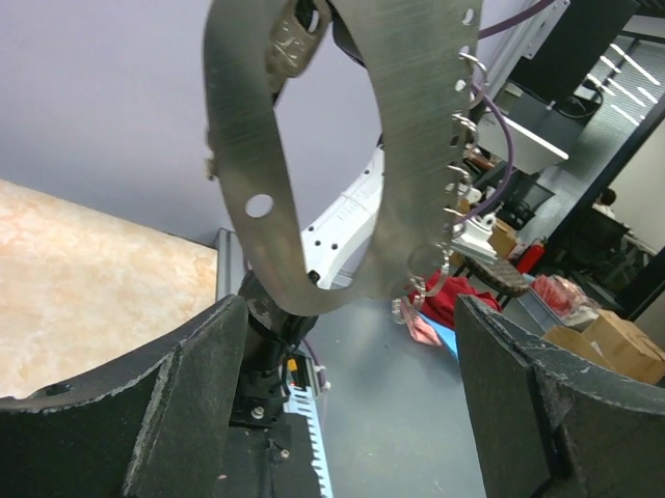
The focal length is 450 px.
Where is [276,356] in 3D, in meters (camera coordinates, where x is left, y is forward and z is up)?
(0.065, 0.532, -0.127)

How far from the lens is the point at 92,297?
21.09 inches

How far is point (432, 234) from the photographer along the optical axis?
0.156m

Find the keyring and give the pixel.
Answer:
(250, 196)

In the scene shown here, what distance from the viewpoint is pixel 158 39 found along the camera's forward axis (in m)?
0.634

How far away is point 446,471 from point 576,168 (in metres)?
5.281

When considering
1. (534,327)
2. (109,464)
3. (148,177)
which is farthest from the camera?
(534,327)

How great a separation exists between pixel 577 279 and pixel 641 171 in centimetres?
129.3

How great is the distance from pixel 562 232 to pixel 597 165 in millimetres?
823

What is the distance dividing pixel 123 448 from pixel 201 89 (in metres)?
0.684

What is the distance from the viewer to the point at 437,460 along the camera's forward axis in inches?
22.93

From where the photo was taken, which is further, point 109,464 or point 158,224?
point 158,224

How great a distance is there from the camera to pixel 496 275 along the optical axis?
1.986 meters

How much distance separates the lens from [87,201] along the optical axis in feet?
2.390

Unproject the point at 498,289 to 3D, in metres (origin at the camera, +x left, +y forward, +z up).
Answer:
(-0.742, 1.976, -0.183)

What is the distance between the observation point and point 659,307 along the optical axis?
4.089m

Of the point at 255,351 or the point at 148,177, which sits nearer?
the point at 255,351

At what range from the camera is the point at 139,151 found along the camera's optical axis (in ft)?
2.321
